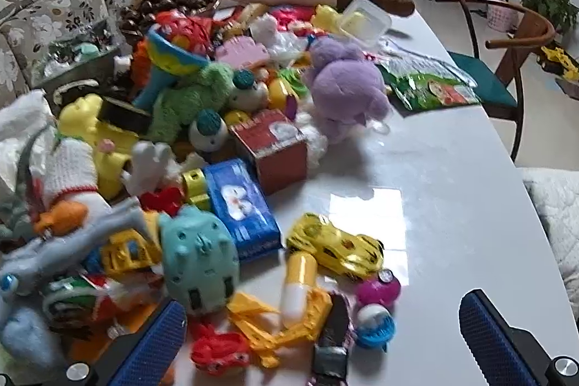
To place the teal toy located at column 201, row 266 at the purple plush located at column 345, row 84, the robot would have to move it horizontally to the right in the image.
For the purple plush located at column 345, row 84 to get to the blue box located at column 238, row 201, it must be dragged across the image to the left.
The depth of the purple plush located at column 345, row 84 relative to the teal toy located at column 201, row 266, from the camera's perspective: farther.
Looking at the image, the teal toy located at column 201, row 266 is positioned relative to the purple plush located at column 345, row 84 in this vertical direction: down.
